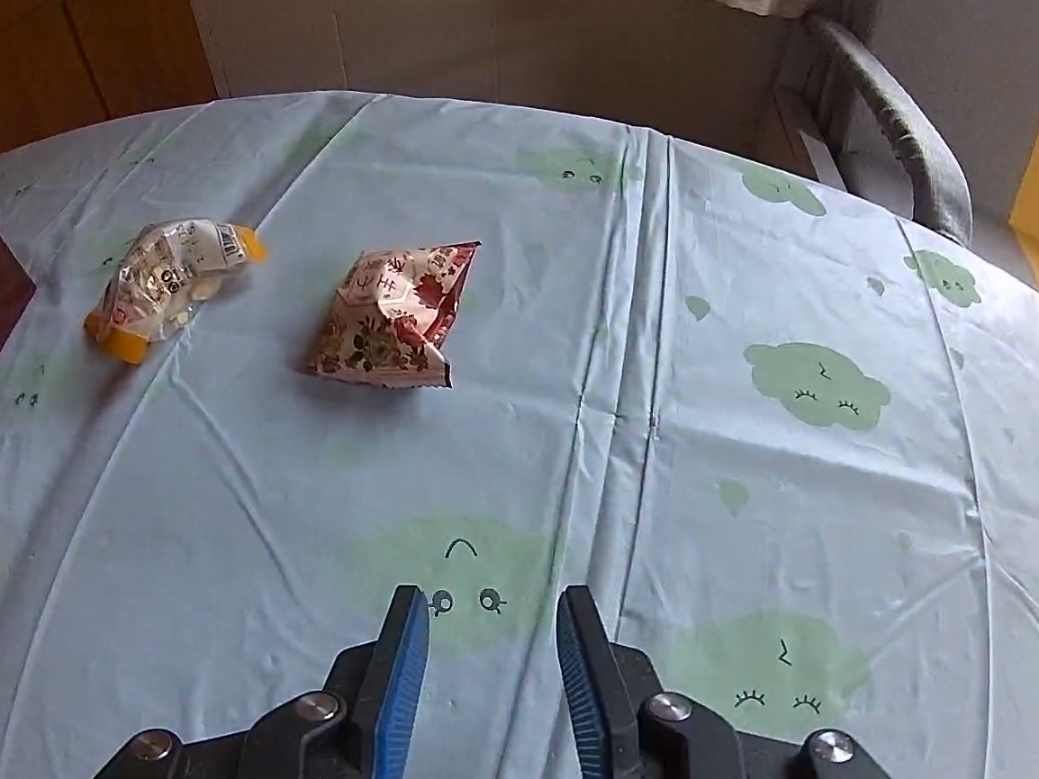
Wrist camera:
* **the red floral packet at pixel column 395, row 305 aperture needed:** 4.6 cm.
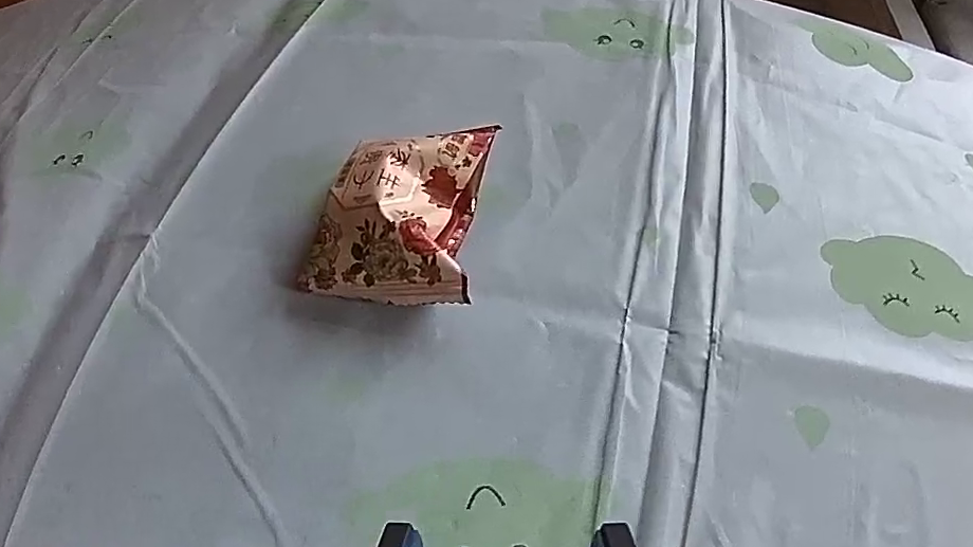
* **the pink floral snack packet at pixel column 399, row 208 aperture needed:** 4.5 cm.
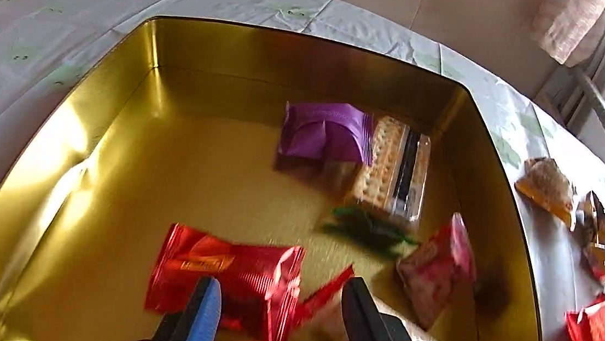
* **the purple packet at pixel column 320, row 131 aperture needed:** 3.9 cm.
